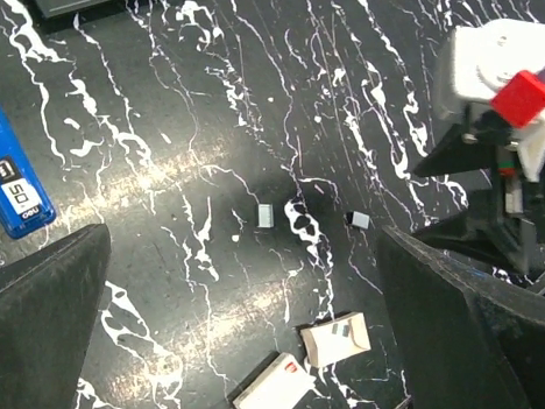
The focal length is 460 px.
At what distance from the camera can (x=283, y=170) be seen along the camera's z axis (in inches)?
15.45

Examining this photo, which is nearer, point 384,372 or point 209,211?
point 209,211

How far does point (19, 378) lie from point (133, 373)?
0.243 metres

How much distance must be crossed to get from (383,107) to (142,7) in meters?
0.245

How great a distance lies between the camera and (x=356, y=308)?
405 millimetres

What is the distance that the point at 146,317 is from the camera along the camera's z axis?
1.064 ft

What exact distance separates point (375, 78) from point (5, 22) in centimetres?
32.9

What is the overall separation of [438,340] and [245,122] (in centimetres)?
30.0

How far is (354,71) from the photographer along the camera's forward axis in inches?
17.52

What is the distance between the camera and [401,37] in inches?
18.92

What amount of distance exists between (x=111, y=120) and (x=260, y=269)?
0.536ft

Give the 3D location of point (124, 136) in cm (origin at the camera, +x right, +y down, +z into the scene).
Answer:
(-11.2, -5.1, 33.5)

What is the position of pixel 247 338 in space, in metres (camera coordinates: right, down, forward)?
(-0.020, 0.103, 0.356)

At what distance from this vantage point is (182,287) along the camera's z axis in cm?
33.9

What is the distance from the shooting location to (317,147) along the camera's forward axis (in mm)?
412

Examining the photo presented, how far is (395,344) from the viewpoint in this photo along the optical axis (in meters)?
0.417

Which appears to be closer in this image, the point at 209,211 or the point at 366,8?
the point at 209,211

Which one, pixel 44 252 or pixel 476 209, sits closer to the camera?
pixel 44 252

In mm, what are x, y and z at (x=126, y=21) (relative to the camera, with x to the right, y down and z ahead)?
(-116, -145, 349)

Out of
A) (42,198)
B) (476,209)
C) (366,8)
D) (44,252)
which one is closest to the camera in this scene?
(44,252)

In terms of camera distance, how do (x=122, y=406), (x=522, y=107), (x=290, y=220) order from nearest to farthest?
(x=522, y=107) → (x=122, y=406) → (x=290, y=220)

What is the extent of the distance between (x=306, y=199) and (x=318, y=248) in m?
0.043

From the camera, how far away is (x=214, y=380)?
0.340m
